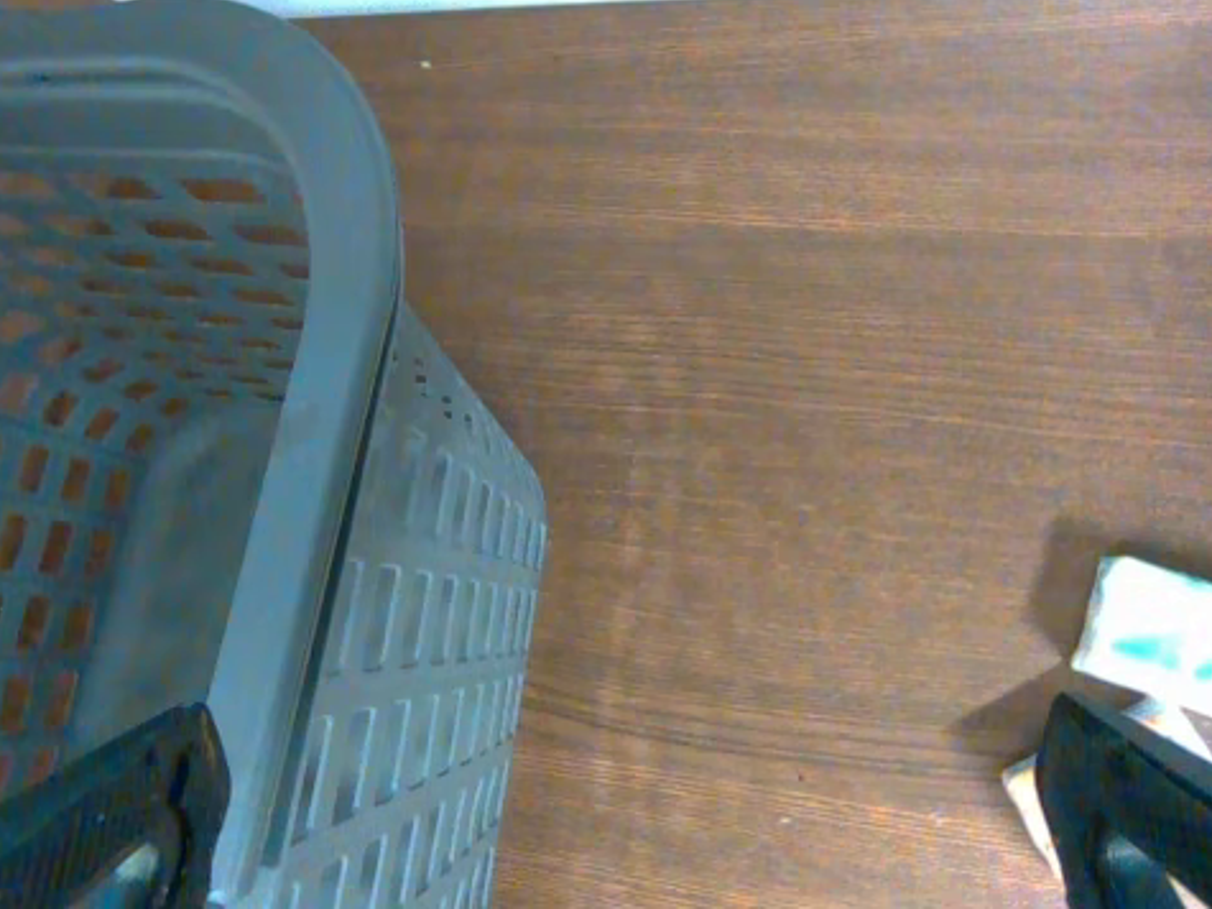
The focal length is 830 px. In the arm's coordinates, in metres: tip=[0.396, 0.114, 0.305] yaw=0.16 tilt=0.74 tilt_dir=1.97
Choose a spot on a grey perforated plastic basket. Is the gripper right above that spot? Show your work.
Grey perforated plastic basket: pixel (128, 351)
Where the gripper would land: (773, 688)
Gap right in the picture ≈ -0.285 m
Gap up in the picture ≈ 0.148 m
Picture right, in the arm's axes = (cos(yaw), sin(yaw)) = (cos(0.16), sin(0.16)) = (0.987, 0.159)
Picture up, in the arm's axes = (-sin(yaw), cos(yaw)) = (-0.159, 0.987)
Move = gap right * picture right + gap up * picture up = -0.285 * (0.987, 0.159) + 0.148 * (-0.159, 0.987) = (-0.305, 0.101) m
Goal = tip + move = (0.396, 0.114) + (-0.305, 0.101) = (0.091, 0.215) m
Length of the move = sqrt((-0.305)^2 + 0.101^2) = 0.321 m
Lined up (within 0.02 m)? 0.321 >= 0.02, so no
